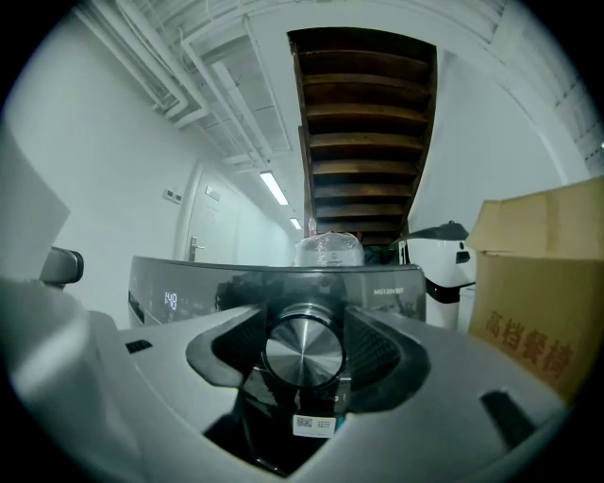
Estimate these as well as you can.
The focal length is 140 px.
Prompt: Of the surface at column 342, row 340 and the surface at column 310, row 112, which is a longer way from the camera?
Response: The surface at column 310, row 112

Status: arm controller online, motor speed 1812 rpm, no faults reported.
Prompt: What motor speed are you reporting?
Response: 1812 rpm

Prompt: Compute the depth of the surface at column 355, row 114 in camera coordinates. Answer in centimeters.
Response: 94.1 cm

Prompt: I'd like to know how much farther the surface at column 329, row 164 is than the surface at column 351, row 142 from where the camera is. Answer in centimeters.
Response: 22.9 cm

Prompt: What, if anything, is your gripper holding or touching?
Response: It's around a round metal dial.

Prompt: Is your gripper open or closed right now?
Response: My gripper is partly open.

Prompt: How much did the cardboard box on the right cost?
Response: I can't tell the box's price from the photo.

Prompt: Quick one: the shiny dial @ column 304, row 347 nearer the lens than the surface at column 246, row 259? (yes/no)
Response: Yes

